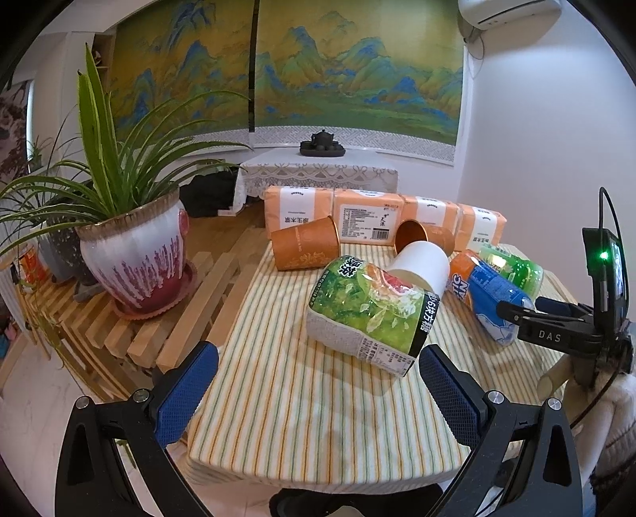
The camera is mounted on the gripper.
For the slatted wooden bench at (x=167, y=318) and the point at (x=172, y=148), which is farther from the camera?
Answer: slatted wooden bench at (x=167, y=318)
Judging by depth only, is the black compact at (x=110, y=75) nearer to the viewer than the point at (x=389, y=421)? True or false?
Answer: no black compact in this image
The point at (x=340, y=346) to the point at (x=375, y=465), how far? Give it in metres. Leave out the unit.
Answer: 0.106
What distance is the point at (x=134, y=221) from the camera at? Give it in metres. Leave out the unit.
Answer: 0.198
